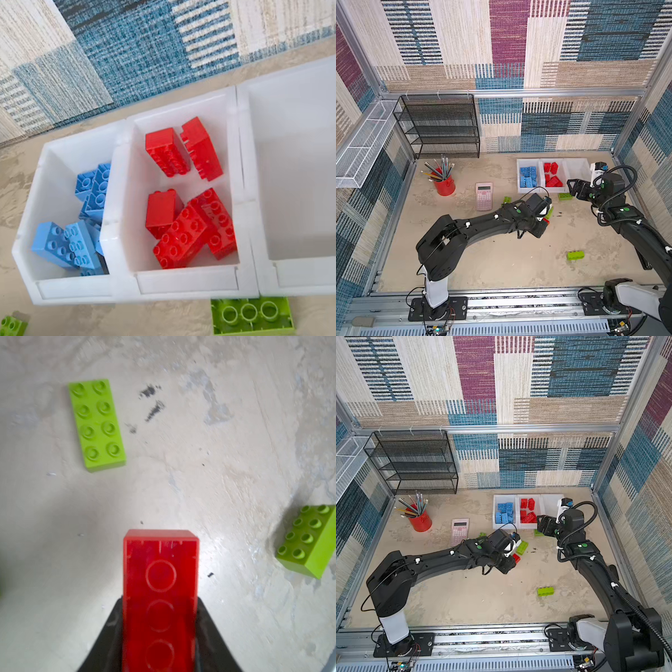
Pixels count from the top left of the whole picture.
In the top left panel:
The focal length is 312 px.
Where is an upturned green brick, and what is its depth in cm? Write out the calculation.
Pixel: (250, 316)
Edge pixels: (212, 319), (291, 315)
Span in pixels = √((291 − 212)² + (319 − 315)²) = 79 px
Physical span ≈ 6.3 cm
Distance from the camera = focal length × physical span ÷ span in pixels = 312 × 6.3 ÷ 79 = 24.9 cm
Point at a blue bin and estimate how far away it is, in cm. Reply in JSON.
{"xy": [45, 165], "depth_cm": 38.3}
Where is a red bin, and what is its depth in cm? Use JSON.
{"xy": [183, 280], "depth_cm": 27.5}
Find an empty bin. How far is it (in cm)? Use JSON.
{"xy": [332, 271], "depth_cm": 23.0}
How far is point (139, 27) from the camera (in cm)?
42.8
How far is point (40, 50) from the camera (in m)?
0.469
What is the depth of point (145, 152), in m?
0.358
